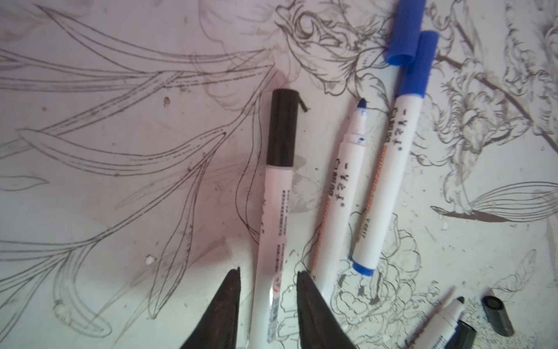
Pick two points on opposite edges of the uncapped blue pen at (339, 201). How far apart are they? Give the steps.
Actual size ≈ 1.4 cm
Opposite edges: (327, 198), (352, 204)
Apparent size = √((352 - 327)² + (204 - 198)²) = 26 px
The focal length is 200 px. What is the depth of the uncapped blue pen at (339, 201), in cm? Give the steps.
Depth = focal length · actual size / apparent size = 200 · 1.4 / 26 = 10.8 cm
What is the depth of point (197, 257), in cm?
10.2
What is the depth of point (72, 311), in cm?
9.0
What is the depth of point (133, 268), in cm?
9.5
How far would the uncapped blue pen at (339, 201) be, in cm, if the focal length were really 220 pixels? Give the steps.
Depth = focal length · actual size / apparent size = 220 · 1.4 / 26 = 11.8 cm
